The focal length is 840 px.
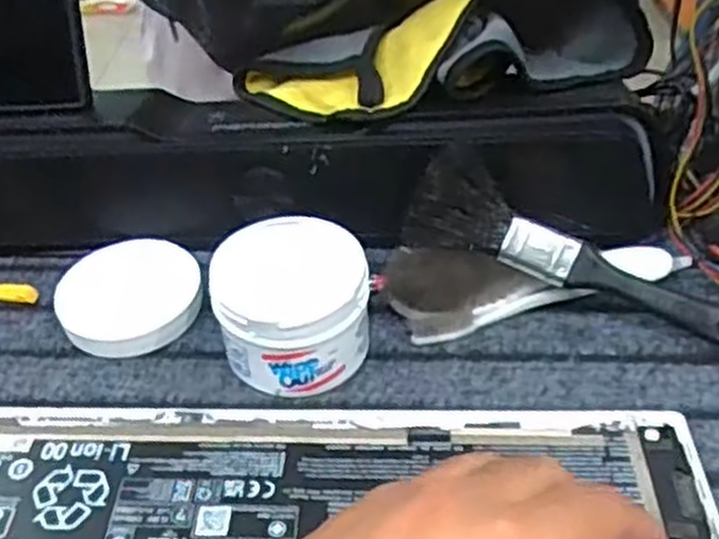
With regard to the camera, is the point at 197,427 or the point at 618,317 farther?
the point at 618,317

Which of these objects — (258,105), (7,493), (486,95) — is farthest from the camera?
(258,105)

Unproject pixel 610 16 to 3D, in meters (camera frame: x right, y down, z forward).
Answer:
(0.138, -0.139, 0.467)

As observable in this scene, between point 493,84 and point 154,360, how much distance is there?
0.751ft

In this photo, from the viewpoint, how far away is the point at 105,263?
1.526ft

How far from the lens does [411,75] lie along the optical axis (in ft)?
1.49

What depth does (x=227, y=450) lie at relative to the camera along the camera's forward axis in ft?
1.18

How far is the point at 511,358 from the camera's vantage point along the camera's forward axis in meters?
0.42

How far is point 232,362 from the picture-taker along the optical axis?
1.371ft

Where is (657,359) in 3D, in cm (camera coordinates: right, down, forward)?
(14.5, 4.4, 41.4)

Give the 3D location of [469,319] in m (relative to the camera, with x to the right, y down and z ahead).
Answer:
(0.056, 0.025, 0.430)

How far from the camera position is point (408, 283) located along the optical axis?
0.43 meters

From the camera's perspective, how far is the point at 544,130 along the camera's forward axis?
449 mm

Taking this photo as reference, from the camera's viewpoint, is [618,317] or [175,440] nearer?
[175,440]

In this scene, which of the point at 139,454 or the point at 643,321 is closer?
the point at 139,454

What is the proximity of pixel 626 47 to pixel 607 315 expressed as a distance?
5.99 inches

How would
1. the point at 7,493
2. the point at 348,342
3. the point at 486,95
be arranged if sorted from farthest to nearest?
the point at 486,95 → the point at 348,342 → the point at 7,493

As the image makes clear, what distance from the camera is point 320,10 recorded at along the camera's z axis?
1.794ft

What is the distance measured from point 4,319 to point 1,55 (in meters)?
0.15

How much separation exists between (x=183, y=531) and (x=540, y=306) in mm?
217

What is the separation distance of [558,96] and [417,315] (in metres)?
0.14

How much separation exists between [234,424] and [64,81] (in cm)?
21.6

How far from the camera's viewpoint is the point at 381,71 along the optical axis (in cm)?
46.5
